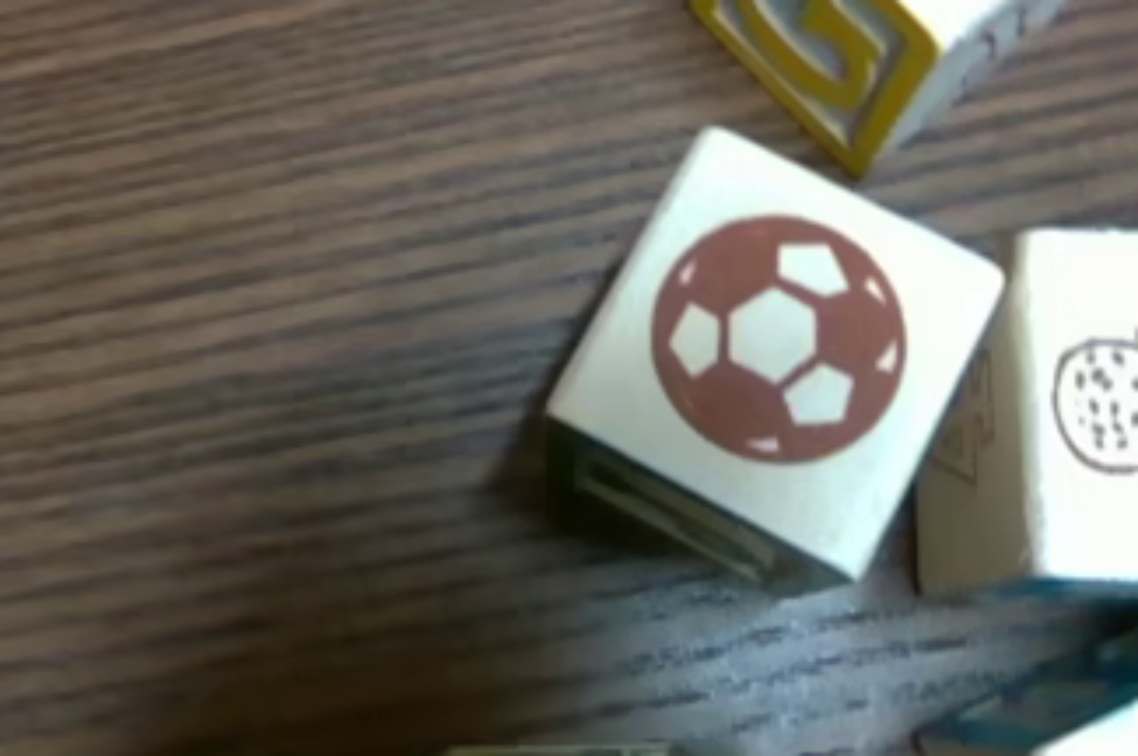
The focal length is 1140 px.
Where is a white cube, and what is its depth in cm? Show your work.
Location: (772, 358)
Opposite edges: (610, 293), (924, 447)
Apparent size = sqrt((924 - 610)^2 + (447 - 293)^2) = 350 px
Actual size ≈ 2.9 cm
Depth = focal length * actual size / apparent size = 1140 * 2.9 / 350 = 9.4 cm
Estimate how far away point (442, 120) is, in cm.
13.4
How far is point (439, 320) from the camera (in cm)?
12.8
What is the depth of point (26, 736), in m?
0.12
